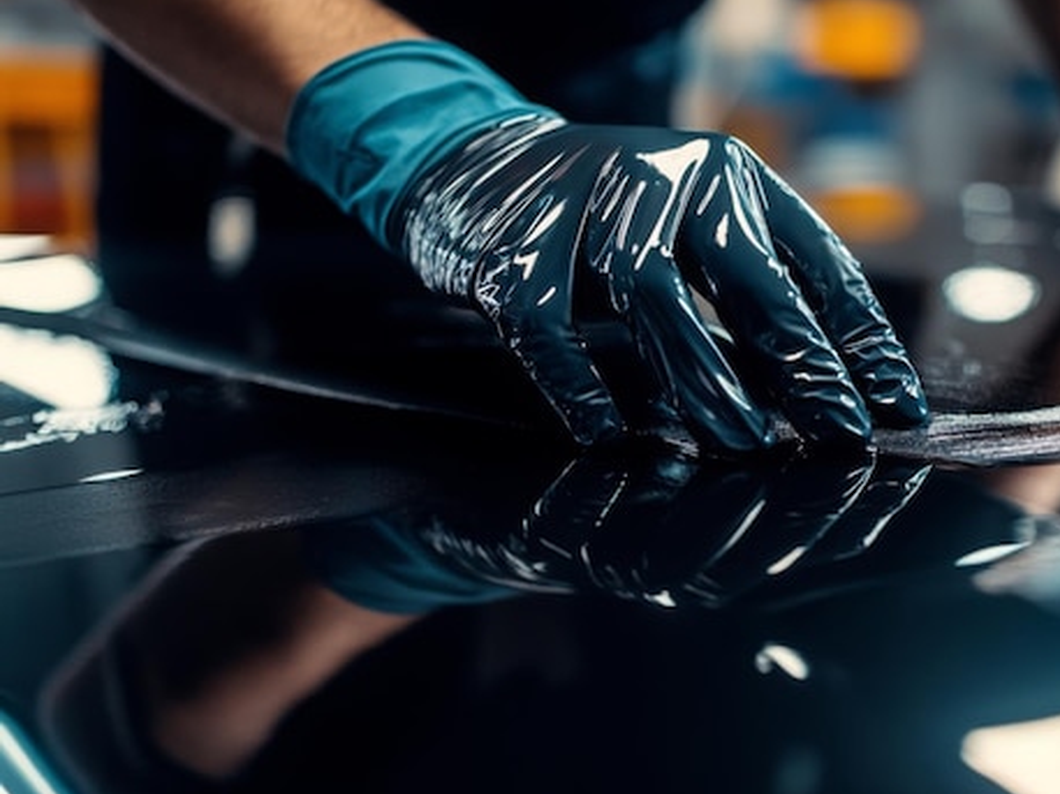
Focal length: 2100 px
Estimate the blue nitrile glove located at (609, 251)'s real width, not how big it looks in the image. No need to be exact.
87 mm
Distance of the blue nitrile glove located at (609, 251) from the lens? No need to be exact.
618 mm
